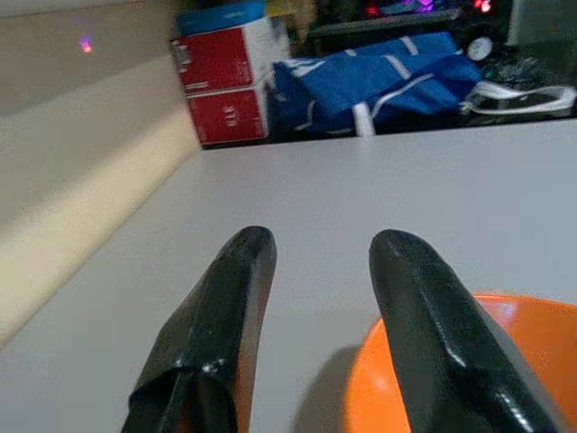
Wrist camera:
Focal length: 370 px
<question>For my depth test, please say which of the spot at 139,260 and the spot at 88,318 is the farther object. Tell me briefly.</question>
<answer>Looks like the spot at 139,260.</answer>
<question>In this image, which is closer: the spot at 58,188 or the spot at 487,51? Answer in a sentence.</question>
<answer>It's the spot at 58,188.</answer>
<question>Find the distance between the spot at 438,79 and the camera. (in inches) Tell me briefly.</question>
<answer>About 26.4 inches.</answer>
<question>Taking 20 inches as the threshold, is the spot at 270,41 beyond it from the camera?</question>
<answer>Yes.</answer>
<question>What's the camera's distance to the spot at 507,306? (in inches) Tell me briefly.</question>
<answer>Estimated at 9.6 inches.</answer>
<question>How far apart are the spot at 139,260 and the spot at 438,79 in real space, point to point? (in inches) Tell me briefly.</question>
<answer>About 23.2 inches.</answer>
